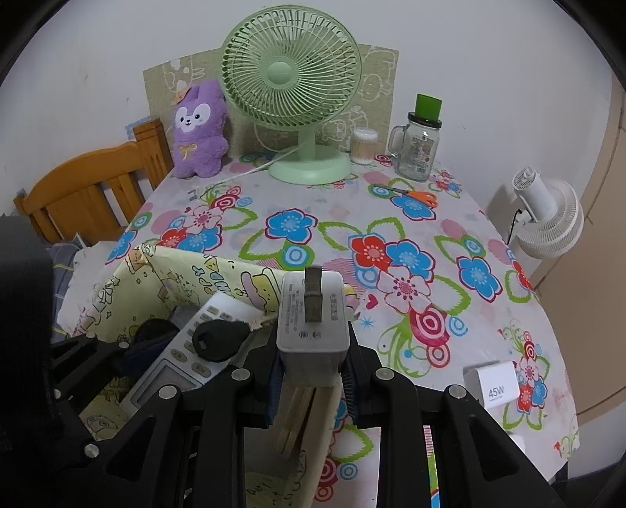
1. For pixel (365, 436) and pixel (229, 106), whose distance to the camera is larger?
pixel (229, 106)
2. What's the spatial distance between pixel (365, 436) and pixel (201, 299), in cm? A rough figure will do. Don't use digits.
nineteen centimetres
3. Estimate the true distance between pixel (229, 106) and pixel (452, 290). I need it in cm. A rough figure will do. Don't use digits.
fifty-six centimetres
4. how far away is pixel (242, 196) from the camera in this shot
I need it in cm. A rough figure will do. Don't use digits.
forty centimetres
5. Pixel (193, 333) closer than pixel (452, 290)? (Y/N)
Y
